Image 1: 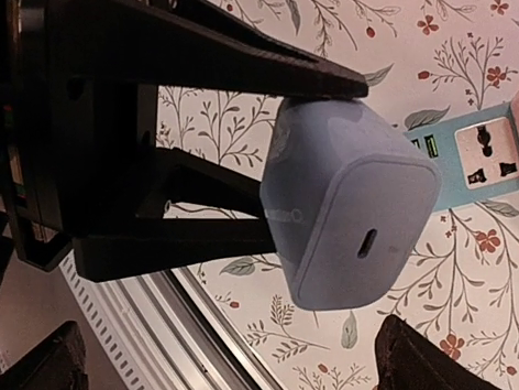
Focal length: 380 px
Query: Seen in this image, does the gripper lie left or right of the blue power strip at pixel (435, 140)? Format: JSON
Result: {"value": "left"}
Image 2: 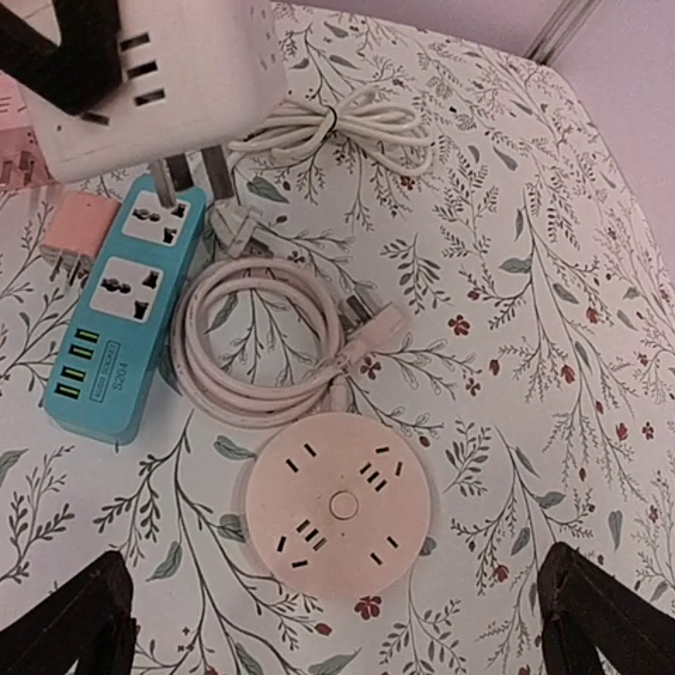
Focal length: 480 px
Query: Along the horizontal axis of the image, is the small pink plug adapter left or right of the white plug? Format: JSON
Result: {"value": "left"}
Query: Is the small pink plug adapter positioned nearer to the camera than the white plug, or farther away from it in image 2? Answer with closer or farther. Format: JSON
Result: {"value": "farther"}
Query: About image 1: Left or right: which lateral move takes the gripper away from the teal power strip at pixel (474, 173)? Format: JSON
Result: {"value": "left"}
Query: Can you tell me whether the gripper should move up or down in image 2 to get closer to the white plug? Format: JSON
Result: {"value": "up"}
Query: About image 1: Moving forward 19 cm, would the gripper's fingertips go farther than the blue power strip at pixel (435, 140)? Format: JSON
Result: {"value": true}
